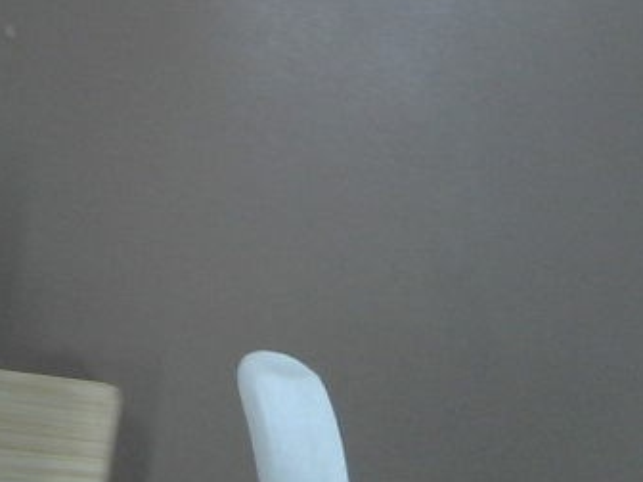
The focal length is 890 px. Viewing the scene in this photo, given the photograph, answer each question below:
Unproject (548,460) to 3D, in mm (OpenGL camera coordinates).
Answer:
(73, -70, -299)

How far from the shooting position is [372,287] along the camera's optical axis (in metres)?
0.292

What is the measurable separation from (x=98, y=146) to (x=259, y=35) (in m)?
0.071

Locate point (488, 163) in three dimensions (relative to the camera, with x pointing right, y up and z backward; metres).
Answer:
(0.060, 0.028, -0.322)

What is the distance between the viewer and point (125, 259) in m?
0.263

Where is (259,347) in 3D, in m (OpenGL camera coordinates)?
(-0.019, -0.032, -0.272)

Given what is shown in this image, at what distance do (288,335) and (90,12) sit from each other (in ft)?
0.398

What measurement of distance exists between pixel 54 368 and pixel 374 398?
9.8 centimetres

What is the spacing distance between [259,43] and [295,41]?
0.014m

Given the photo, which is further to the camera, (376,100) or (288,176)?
(376,100)

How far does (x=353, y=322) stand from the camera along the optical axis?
0.286 meters

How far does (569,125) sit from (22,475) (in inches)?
9.03

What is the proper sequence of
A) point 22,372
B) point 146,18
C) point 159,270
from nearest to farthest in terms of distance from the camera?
point 22,372
point 159,270
point 146,18

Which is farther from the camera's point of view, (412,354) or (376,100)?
(376,100)

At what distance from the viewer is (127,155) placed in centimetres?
27.2

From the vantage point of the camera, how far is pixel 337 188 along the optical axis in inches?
11.68

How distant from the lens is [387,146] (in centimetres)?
30.8

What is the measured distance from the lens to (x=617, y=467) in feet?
1.009

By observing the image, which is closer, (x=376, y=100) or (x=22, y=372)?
(x=22, y=372)

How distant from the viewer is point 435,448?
28.5cm

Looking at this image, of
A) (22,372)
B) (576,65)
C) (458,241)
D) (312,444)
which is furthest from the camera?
(576,65)

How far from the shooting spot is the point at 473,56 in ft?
1.092
